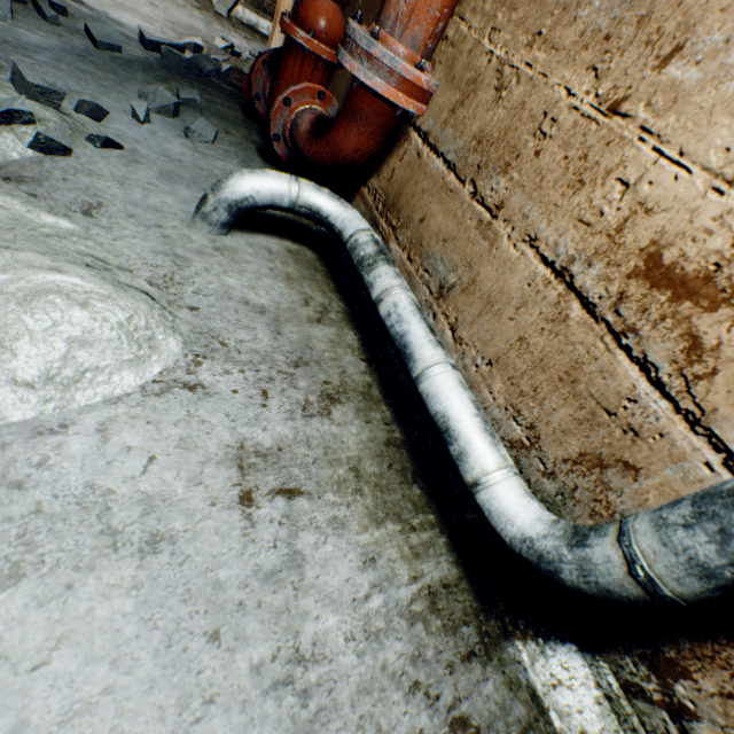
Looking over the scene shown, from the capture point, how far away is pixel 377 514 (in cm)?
98

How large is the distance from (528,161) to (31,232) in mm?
1367

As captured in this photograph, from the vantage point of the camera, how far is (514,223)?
3.34 feet

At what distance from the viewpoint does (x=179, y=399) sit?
3.04 feet

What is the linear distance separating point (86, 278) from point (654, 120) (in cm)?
135

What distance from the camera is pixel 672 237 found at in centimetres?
73

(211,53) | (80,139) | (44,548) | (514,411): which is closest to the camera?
(44,548)

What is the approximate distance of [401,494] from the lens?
3.47 ft

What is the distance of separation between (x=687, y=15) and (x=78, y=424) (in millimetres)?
1484

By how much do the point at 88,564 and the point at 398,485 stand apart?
72 centimetres

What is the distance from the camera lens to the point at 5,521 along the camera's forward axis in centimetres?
64

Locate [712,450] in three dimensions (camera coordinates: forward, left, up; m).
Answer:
(0.68, -0.64, -0.15)

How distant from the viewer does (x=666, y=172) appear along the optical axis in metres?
0.74

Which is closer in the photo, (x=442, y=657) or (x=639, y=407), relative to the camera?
(x=639, y=407)

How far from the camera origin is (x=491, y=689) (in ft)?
2.74

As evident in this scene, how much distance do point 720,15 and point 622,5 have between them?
0.72ft

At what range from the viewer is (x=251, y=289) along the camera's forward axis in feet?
4.32

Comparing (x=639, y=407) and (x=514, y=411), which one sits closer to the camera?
(x=639, y=407)

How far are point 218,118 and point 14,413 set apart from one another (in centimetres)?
205

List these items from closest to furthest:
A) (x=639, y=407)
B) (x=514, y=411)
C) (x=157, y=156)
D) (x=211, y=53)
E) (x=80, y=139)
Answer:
(x=639, y=407) → (x=514, y=411) → (x=80, y=139) → (x=157, y=156) → (x=211, y=53)

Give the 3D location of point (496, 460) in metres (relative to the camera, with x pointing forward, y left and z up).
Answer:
(0.91, -0.32, -0.23)

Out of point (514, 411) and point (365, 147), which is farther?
point (365, 147)

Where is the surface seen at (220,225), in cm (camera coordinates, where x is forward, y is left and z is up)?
(138, 55, 53)
